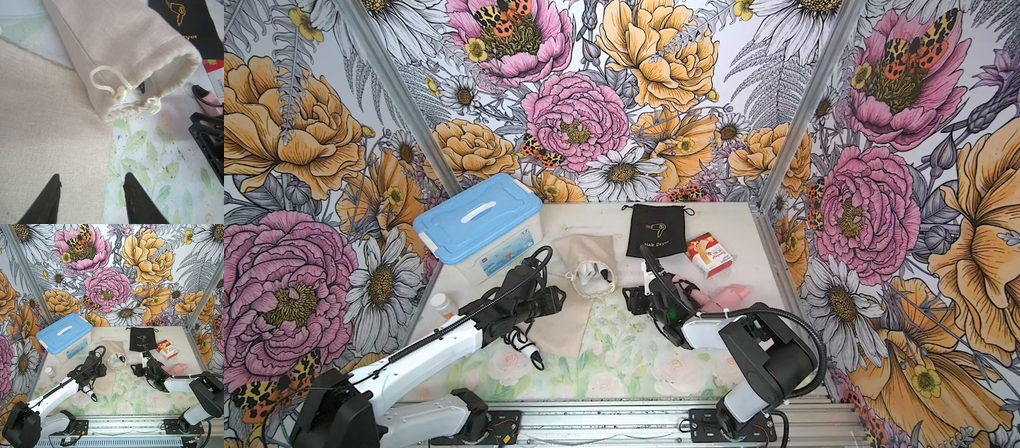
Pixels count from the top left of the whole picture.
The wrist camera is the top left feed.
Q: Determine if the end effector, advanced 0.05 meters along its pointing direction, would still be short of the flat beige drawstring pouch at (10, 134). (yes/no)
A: Yes
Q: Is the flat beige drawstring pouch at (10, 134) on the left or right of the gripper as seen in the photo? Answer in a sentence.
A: From the hand's current position, the flat beige drawstring pouch at (10, 134) is to the left.
